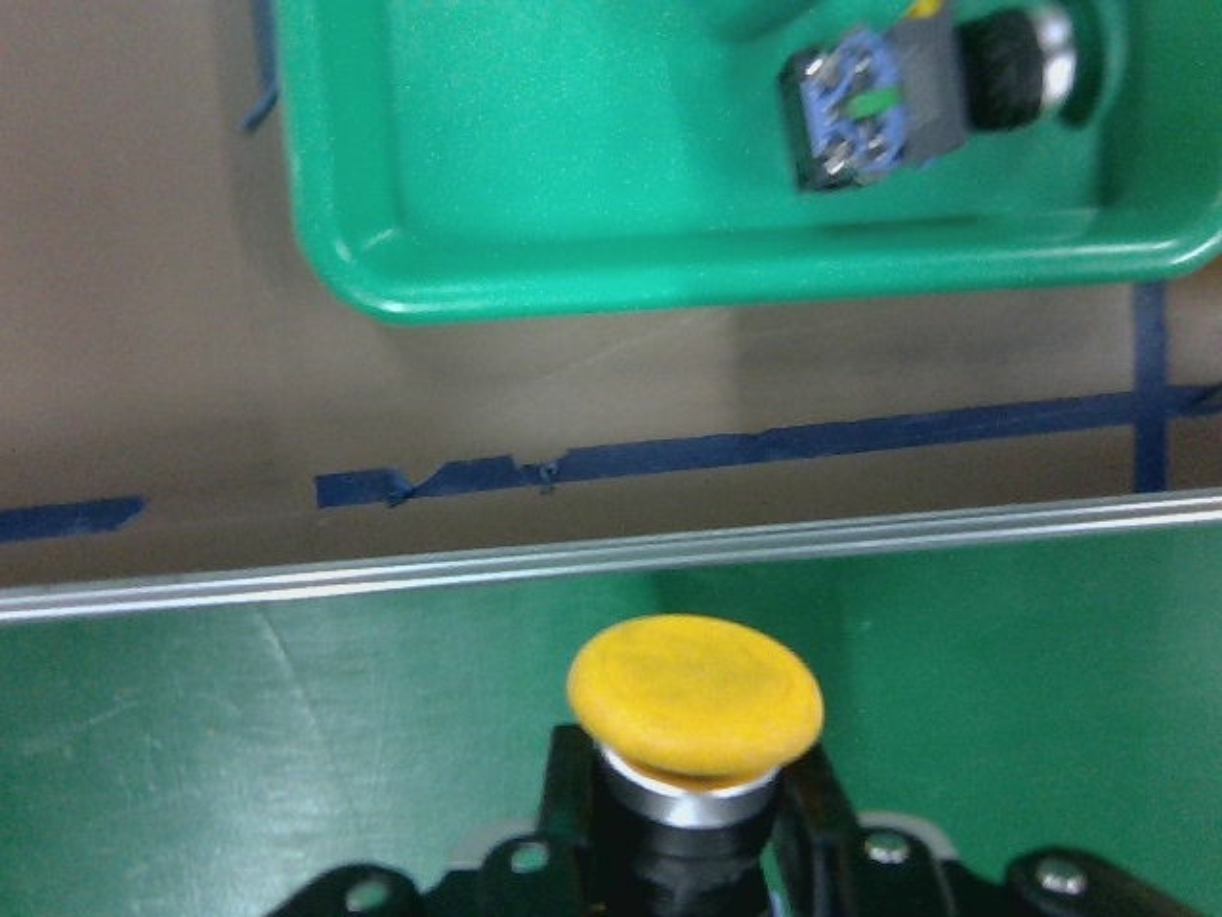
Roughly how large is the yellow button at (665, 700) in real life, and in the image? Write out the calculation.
Actual size ≈ 4.2 cm
Edges: (569, 700), (821, 700)
Size in pixels = 821 - 569 = 252 px
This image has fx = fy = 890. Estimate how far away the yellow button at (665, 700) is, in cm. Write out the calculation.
Distance = focal length · actual size / size in pixels = 890 · 4.2 / 252 = 14.8 cm
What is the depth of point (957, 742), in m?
0.207
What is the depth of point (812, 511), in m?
0.267
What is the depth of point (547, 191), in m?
0.249
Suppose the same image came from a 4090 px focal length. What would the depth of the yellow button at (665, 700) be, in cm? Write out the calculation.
Distance = focal length · actual size / size in pixels = 4090 · 4.2 / 252 = 68.2 cm
